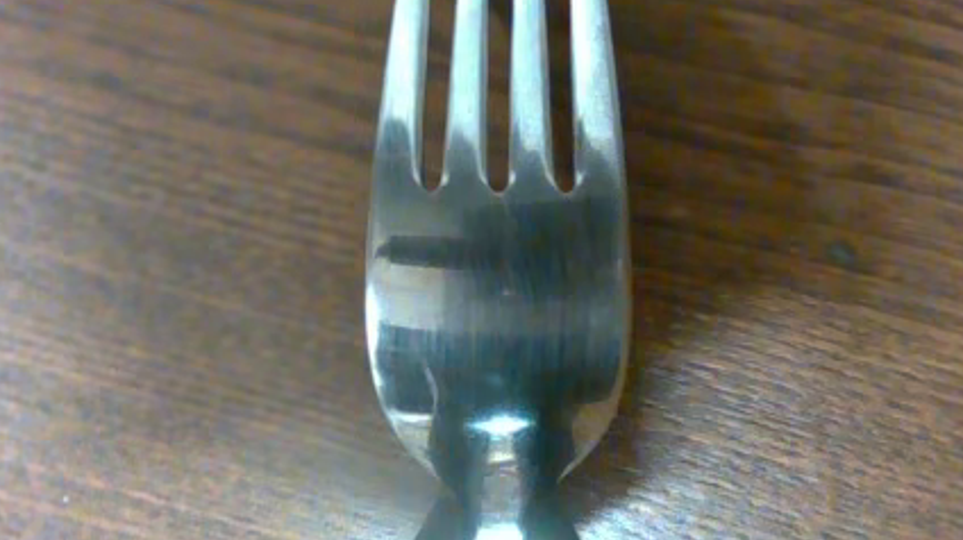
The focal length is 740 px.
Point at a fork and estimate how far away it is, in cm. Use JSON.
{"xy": [496, 293], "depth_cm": 7.8}
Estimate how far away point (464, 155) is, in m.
0.080
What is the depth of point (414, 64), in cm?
8.2
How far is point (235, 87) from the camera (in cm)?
8.5
